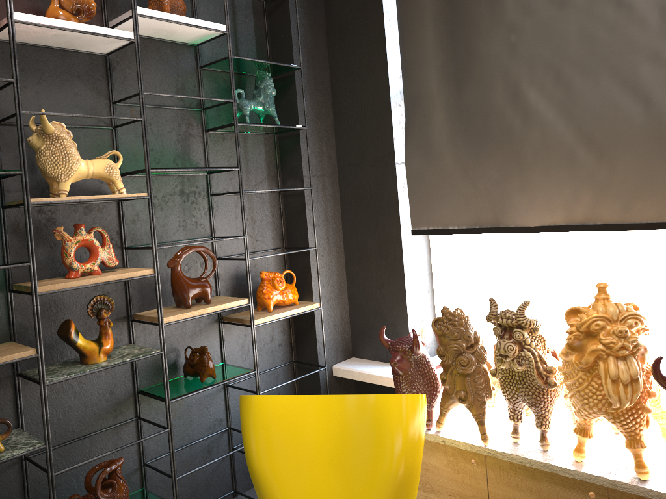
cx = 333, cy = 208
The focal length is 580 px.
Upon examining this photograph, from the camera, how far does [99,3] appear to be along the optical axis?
2.63 m

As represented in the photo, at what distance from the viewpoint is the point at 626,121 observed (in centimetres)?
240

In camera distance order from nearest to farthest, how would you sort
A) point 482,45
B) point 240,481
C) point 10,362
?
point 10,362 → point 482,45 → point 240,481

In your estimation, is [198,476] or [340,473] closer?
[340,473]

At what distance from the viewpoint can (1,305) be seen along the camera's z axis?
227cm

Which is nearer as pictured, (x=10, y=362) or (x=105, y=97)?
(x=10, y=362)

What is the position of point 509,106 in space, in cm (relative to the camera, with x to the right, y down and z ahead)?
(83, -48, 272)

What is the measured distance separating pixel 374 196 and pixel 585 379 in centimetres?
167

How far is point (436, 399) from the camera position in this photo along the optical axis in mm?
2430

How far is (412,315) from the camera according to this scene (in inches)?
128

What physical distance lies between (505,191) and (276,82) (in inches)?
58.0

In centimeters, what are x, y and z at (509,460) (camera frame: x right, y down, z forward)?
(66, 94, 215)

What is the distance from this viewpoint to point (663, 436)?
6.92 feet

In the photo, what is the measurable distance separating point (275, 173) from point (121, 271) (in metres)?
1.16

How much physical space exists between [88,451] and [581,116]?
2.59 meters

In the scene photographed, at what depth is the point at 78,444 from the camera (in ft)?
8.08

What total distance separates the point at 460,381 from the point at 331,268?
1298 mm

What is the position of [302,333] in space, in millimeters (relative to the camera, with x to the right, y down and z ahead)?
(-181, 739, 3378)

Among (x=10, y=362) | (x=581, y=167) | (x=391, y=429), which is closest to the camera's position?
(x=391, y=429)

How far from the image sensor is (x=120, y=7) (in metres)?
2.71

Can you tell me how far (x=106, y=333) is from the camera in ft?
7.86

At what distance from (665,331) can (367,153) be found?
174 centimetres

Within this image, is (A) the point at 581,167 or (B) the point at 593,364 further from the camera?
(A) the point at 581,167
